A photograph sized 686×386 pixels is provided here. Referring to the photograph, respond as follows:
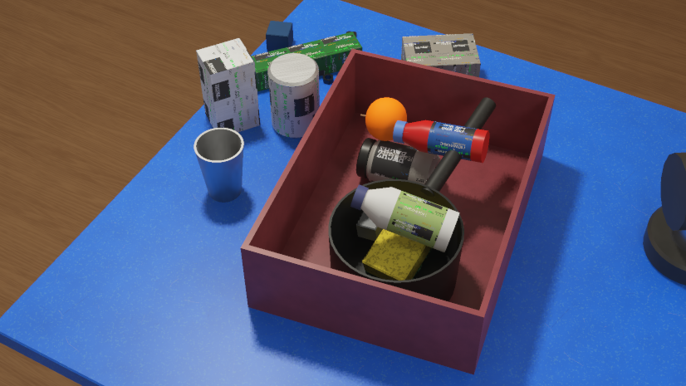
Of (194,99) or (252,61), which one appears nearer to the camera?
(252,61)

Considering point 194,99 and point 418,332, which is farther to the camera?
point 194,99

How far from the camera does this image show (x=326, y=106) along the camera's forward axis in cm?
133.9

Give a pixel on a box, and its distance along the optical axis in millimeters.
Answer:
[229,85], 1400 millimeters

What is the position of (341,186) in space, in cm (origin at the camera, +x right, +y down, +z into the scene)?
(-0.2, -1.0, 139.1)

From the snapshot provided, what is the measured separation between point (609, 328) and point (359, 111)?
506 mm

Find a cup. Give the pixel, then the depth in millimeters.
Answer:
[222,172], 1319 millimeters

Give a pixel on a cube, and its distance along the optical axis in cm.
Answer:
(367, 228), 127.2 cm

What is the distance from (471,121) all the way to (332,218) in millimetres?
242

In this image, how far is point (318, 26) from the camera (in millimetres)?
1648

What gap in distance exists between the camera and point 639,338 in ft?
3.991

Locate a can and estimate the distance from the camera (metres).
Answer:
(293,93), 1.392 metres

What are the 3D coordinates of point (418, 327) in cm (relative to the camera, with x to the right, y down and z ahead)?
(9.0, 16.0, 115.1)

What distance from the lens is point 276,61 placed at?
141.5 centimetres

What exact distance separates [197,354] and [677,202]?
62.7 cm

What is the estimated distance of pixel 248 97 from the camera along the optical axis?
1432 mm

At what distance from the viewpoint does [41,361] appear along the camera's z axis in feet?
4.006

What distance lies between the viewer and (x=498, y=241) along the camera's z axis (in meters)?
1.321

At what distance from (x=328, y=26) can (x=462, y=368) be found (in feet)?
2.300

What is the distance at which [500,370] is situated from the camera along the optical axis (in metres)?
1.185

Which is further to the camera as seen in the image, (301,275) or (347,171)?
(347,171)
